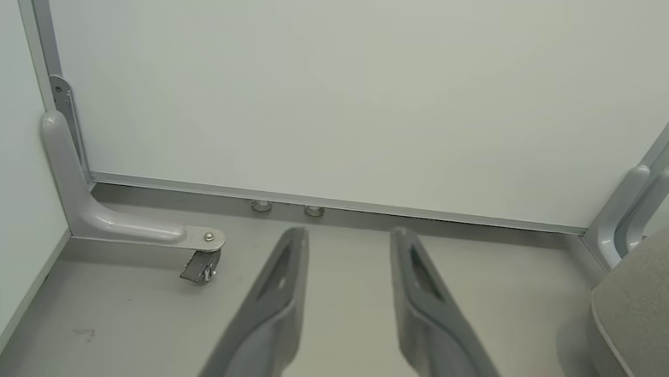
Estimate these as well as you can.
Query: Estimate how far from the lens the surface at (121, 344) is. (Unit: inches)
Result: approx. 21 inches
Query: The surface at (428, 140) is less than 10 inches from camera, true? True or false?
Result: false
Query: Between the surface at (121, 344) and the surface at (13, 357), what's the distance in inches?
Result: approx. 5 inches
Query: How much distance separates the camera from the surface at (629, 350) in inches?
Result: approx. 20 inches
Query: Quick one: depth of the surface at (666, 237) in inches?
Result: approx. 20 inches
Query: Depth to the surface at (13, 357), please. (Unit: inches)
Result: approx. 19 inches
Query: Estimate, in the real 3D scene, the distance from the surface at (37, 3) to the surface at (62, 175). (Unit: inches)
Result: approx. 8 inches
